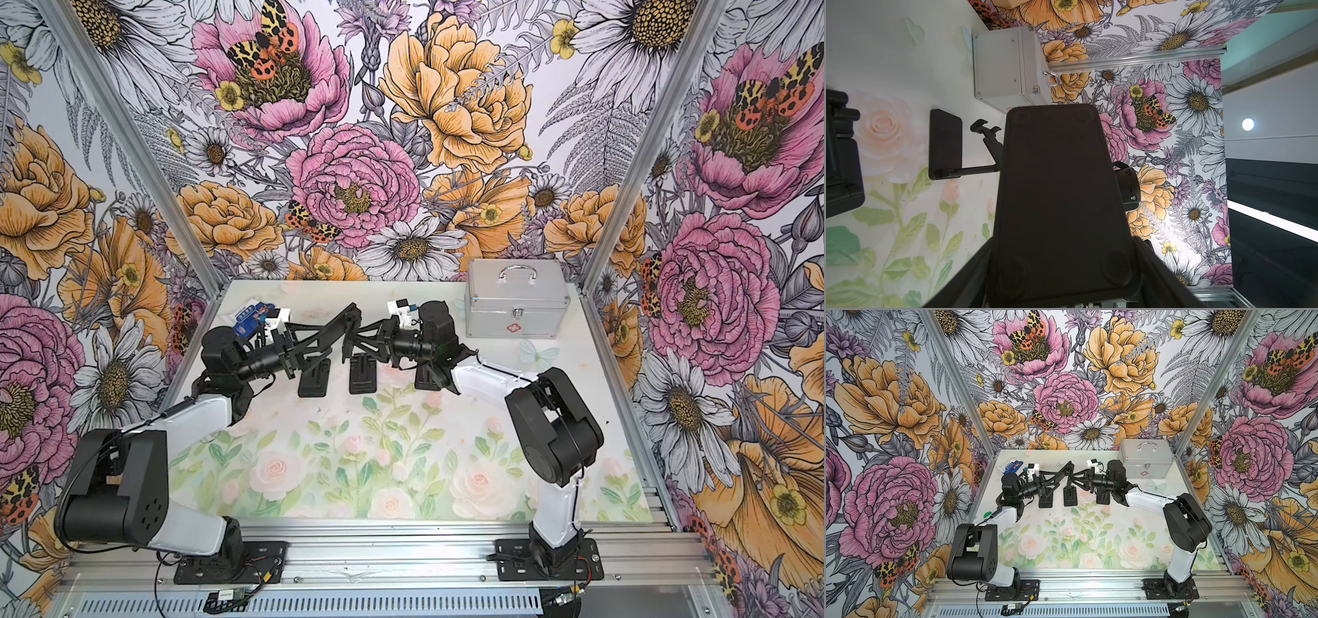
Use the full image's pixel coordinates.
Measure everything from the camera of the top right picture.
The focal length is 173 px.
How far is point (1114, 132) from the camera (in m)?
0.838
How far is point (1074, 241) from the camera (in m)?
0.085
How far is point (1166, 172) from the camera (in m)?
0.832
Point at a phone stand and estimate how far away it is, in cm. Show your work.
Location: (1060, 202)
Edges: (996, 206), (1124, 206)
Apparent span = 1124 - 996 = 128 px
Physical span ≈ 6.8 cm
Depth = focal length × physical span / apparent span = 173 × 6.8 / 128 = 9.2 cm
